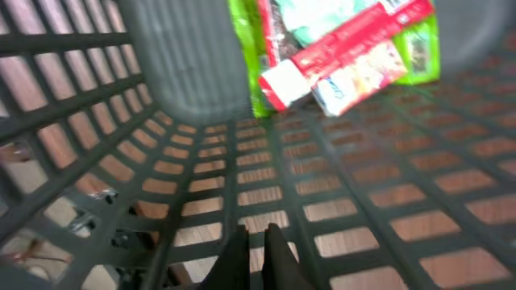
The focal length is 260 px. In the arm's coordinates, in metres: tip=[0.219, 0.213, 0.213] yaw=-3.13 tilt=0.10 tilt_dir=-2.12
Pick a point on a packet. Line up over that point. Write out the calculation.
Packet: pixel (323, 63)
Where the gripper would land: (249, 115)
Gap right in the image ~ 0.058 m
Gap up in the image ~ 0.052 m
Image right, in the arm's axes = (cos(yaw), sin(yaw)) = (cos(-3.13), sin(-3.13)) = (-1.000, -0.012)
Image up, in the arm's axes = (-sin(yaw), cos(yaw)) = (0.012, -1.000)
Move = gap right * image right + gap up * image up = 0.058 * (-1.000, -0.012) + 0.052 * (0.012, -1.000) = (-0.057, -0.053) m
Goal = tip + move = (0.219, 0.213) + (-0.057, -0.053) = (0.162, 0.160) m
Distance to move = sqrt((-0.057)**2 + (-0.053)**2) = 0.078 m
Lined up already (within 0.02 m)? 0.078 >= 0.02, so no
